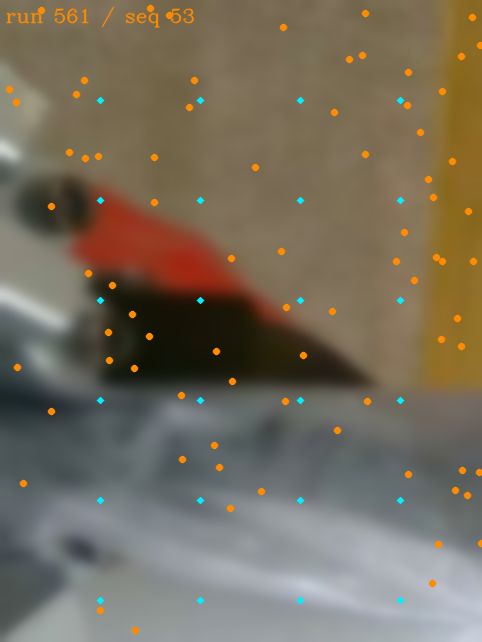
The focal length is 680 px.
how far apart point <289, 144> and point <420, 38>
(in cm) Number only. 17.2
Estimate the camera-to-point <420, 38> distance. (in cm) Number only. 70.7
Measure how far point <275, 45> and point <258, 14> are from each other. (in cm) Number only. 2.8
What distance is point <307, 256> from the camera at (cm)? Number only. 69.0
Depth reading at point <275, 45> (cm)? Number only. 62.8
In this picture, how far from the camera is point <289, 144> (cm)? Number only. 65.4
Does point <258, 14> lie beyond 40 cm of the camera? Yes
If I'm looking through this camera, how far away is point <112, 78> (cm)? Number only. 56.2
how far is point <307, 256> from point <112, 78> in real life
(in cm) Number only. 22.6
